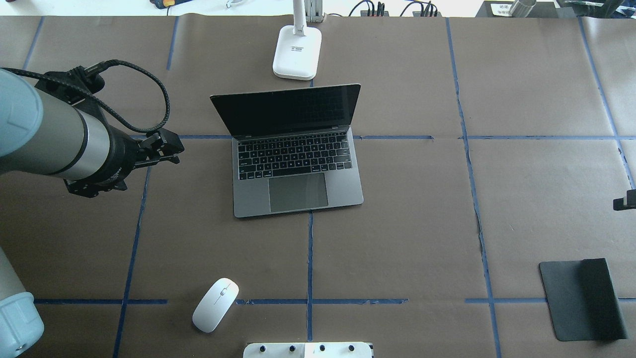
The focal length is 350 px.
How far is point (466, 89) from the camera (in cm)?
94.7
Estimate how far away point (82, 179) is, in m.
0.40
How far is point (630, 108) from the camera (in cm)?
93.5
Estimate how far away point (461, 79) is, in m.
0.97
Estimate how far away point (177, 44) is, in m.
0.99
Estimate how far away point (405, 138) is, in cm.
89.8
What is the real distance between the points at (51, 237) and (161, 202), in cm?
25.1
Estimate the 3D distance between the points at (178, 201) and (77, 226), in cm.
23.2
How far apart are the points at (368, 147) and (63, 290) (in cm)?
76.9
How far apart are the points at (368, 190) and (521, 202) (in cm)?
36.8
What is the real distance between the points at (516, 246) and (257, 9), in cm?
106.6
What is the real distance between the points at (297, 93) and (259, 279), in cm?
47.4
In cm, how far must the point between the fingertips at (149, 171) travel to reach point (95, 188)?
8.0
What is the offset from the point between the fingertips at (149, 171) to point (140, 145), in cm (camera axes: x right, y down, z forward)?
3.5, -3.2, -9.4
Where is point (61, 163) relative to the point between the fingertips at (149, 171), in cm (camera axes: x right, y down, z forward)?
2.8, -0.3, -22.6
